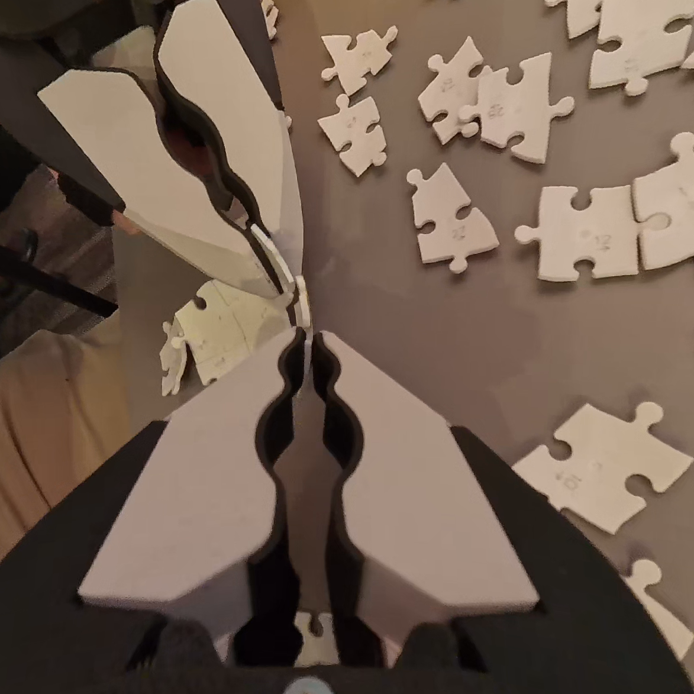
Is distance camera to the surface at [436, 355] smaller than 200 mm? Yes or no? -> Yes.
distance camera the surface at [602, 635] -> 61 mm.
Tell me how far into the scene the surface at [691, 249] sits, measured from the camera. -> 136 mm.
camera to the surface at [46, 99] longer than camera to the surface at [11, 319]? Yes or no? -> No.
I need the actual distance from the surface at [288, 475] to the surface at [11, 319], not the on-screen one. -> 1960 mm.
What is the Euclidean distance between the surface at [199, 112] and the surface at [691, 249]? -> 147 mm.
